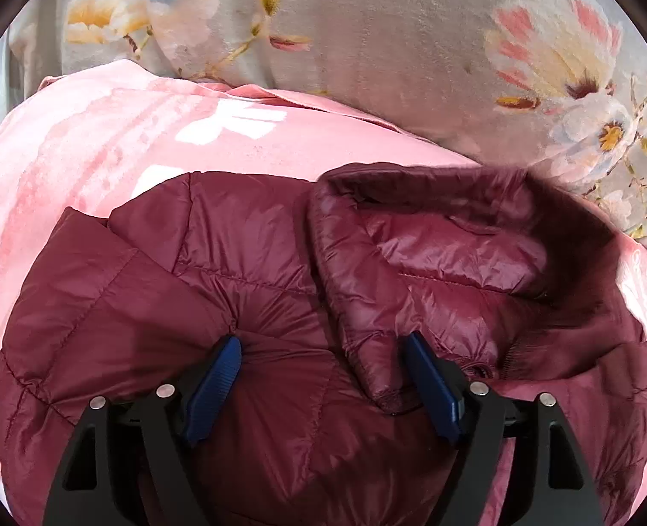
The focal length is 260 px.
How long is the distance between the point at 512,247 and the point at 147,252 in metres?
0.242

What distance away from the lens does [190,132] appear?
0.670ft

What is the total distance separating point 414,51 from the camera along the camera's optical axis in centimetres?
18.7

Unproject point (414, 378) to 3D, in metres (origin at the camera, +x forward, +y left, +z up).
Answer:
(0.094, -0.037, -0.046)

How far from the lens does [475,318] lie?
0.132 meters

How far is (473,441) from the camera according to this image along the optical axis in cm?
4.8

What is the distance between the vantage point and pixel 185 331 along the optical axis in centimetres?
10.1

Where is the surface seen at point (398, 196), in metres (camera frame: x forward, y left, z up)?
(0.147, -0.044, 0.039)

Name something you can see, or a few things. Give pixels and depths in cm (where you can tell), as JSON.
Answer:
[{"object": "floral cover", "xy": [406, 52], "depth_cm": 19.0}, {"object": "collar", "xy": [406, 253], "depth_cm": 15.2}, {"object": "pink blanket", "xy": [85, 158]}, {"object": "jacket", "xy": [278, 330], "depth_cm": 11.5}]

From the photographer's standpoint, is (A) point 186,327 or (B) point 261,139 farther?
(B) point 261,139

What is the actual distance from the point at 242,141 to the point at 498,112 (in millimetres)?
277

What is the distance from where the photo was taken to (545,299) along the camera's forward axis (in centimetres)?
14.9

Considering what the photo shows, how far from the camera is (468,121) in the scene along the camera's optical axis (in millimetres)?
244

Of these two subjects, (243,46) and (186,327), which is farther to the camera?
(243,46)

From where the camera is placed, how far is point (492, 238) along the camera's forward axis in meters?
0.165

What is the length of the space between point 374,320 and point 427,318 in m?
0.035

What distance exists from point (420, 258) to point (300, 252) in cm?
7.2
